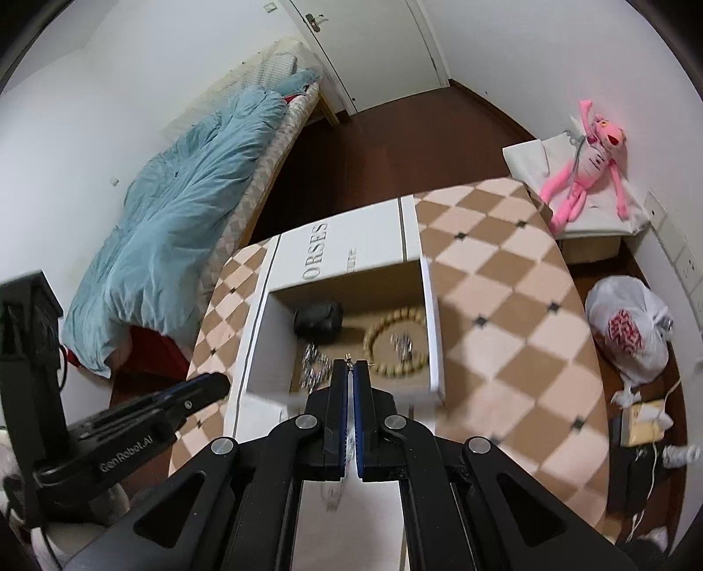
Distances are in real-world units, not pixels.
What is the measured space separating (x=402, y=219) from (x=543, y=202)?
28.6cm

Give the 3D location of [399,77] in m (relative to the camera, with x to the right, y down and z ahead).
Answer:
(0.403, -1.808, 1.634)

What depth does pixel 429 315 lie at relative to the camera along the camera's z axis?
20.1cm

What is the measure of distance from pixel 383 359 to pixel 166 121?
294.2cm

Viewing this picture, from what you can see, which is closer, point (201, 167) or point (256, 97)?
point (201, 167)

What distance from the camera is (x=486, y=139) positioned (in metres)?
1.091

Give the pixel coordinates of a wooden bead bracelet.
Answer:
(397, 345)

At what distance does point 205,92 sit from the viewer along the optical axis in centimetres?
155.5

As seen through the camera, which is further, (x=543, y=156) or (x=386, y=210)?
(x=543, y=156)

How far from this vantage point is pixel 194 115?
1.713 metres

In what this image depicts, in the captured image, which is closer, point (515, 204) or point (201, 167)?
point (515, 204)

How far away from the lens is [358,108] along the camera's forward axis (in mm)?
1914

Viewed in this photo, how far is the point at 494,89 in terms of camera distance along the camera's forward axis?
98.6 centimetres

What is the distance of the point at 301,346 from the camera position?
323mm

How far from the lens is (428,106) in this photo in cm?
154.3

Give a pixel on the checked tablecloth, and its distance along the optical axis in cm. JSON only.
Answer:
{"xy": [505, 281], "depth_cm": 25.8}

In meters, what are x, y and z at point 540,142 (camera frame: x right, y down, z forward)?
(0.627, -0.515, 0.615)

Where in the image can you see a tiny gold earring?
(349, 360)

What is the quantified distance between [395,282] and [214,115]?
2.022 metres

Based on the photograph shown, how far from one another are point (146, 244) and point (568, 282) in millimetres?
714
